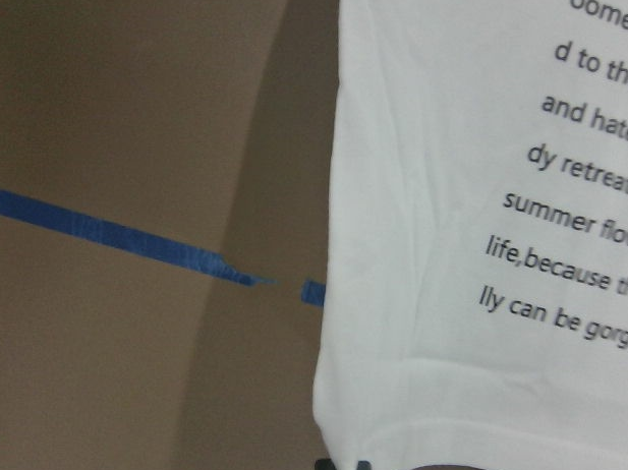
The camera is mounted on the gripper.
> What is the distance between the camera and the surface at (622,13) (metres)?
0.206 metres
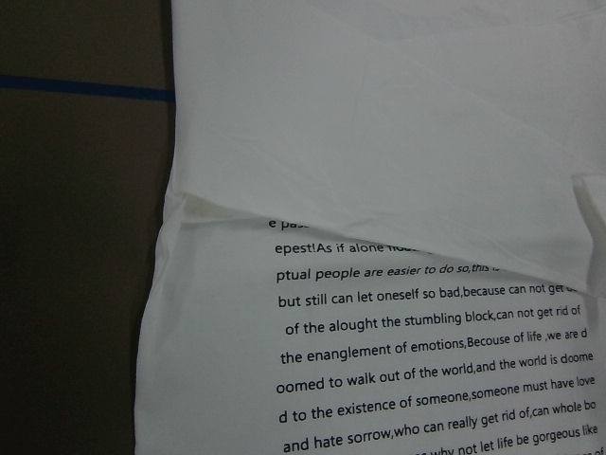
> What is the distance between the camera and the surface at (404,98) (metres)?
0.416 metres
